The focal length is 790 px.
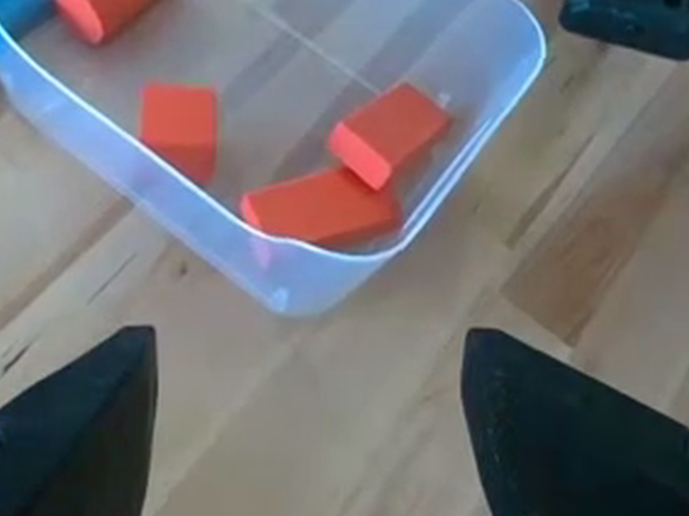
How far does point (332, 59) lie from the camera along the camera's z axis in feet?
1.232

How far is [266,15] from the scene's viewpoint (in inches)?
14.85

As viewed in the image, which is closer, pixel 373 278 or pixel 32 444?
pixel 32 444

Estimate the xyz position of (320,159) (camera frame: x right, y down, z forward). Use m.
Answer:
(-0.012, -0.044, 0.351)

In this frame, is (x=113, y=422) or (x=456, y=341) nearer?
(x=113, y=422)

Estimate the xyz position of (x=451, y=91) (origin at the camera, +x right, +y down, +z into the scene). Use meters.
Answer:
(0.050, -0.080, 0.385)

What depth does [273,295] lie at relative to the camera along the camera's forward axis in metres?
0.305

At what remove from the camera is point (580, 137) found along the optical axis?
0.393m

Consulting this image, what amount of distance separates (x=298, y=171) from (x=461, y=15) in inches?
3.69

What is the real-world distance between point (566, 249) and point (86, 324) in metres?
0.210

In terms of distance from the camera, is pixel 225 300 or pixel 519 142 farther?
pixel 519 142

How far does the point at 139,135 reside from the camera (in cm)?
30.2

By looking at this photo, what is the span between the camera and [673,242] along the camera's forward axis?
38.0 cm

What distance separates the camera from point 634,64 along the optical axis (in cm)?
42.3

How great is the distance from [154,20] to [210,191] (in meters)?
0.093

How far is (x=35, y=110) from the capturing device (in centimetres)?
31.3
